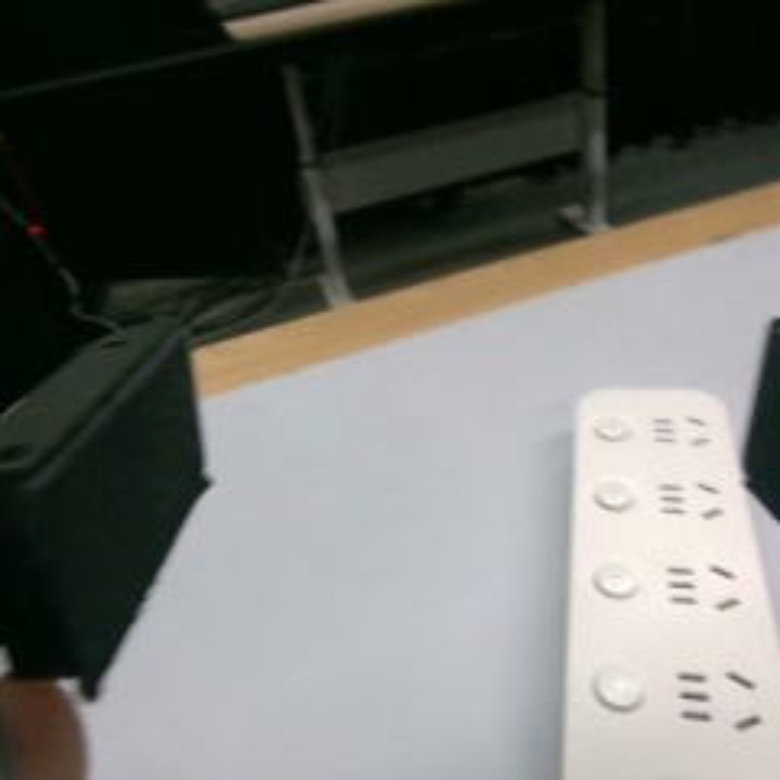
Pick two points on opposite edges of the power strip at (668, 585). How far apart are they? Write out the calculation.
Actual span: about 6.8 cm
Opposite edges: (570, 585), (765, 585)
Span in the image = 765 - 570 = 195 px
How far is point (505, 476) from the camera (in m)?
0.355
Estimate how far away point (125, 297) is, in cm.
226.2
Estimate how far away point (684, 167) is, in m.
2.473
